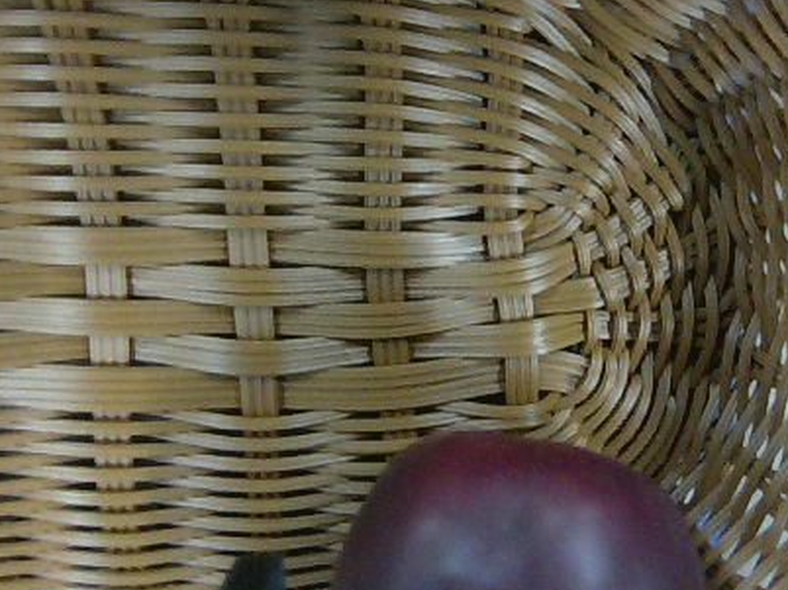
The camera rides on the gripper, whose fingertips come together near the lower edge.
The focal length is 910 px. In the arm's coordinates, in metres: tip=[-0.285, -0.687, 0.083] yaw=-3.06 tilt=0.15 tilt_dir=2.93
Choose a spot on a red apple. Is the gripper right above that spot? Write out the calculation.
Red apple: pixel (518, 575)
Spot straight below the gripper: (535, 520)
Gap right in the image ~ -0.005 m
Gap up in the image ~ -0.008 m
Image right, in the arm's axes = (cos(yaw), sin(yaw)) = (cos(-3.06), sin(-3.06)) = (-0.997, -0.082)
Image up, in the arm's axes = (-sin(yaw), cos(yaw)) = (0.082, -0.997)
Move = gap right * image right + gap up * image up = -0.005 * (-0.997, -0.082) + (-0.008) * (0.082, -0.997) = (0.004, 0.008) m
New position = tip + move = (-0.285, -0.687) + (0.004, 0.008) = (-0.281, -0.679) m
Distance to move = sqrt(0.004**2 + 0.008**2) = 0.009 m
Lined up (within 0.02 m)? 0.009 < 0.02, so yes
